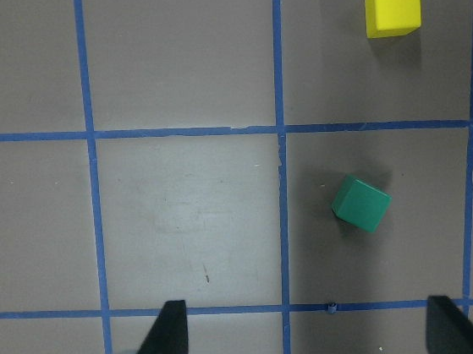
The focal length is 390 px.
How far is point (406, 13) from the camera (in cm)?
42.8
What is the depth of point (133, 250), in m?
0.511
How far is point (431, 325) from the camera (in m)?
0.140
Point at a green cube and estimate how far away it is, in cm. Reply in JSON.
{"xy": [360, 204], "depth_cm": 45.2}
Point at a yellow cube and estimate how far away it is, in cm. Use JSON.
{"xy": [392, 3], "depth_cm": 42.7}
